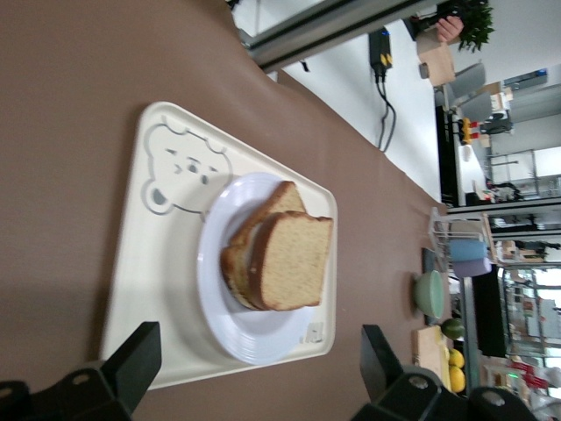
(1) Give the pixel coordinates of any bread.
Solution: (x=293, y=258)
